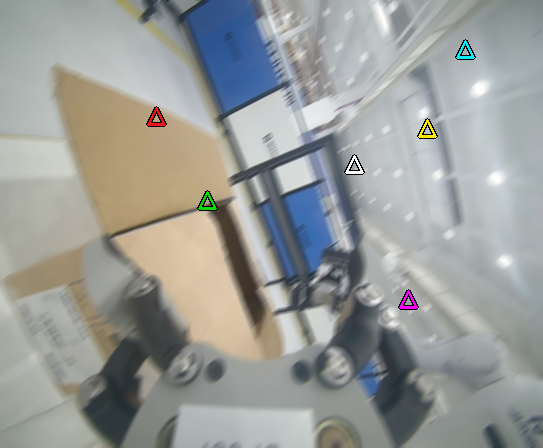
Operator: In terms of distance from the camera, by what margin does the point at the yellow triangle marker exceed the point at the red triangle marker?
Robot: Around 396 cm
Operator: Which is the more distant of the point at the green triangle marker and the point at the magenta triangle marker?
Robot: The point at the magenta triangle marker
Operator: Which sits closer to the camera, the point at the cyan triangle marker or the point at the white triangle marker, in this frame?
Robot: The point at the cyan triangle marker
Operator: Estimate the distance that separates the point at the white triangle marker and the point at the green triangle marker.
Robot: Around 755 cm
